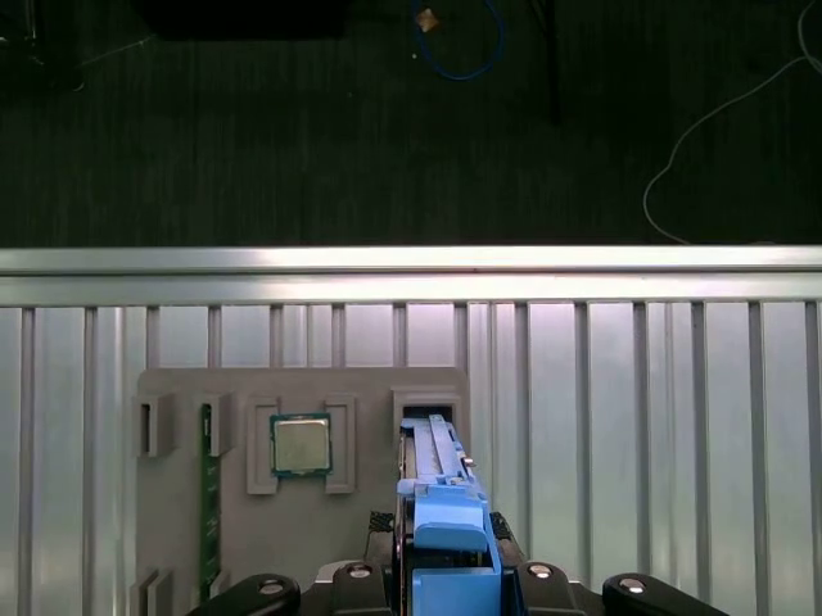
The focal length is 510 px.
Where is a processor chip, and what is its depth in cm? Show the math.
Position in the image: (302, 444)
Opposite edges: (299, 415), (302, 477)
Size in pixels = √((302 − 299)² + (477 − 415)²) = 62 px
True size ≈ 3.7 cm
Distance from the camera = focal length × true size / size in pixels = 510 × 3.7 / 62 = 30.4 cm
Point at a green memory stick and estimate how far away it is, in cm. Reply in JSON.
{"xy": [207, 493], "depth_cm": 29.4}
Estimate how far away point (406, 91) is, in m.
1.16
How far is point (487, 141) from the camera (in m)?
1.16
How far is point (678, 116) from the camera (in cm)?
118.0
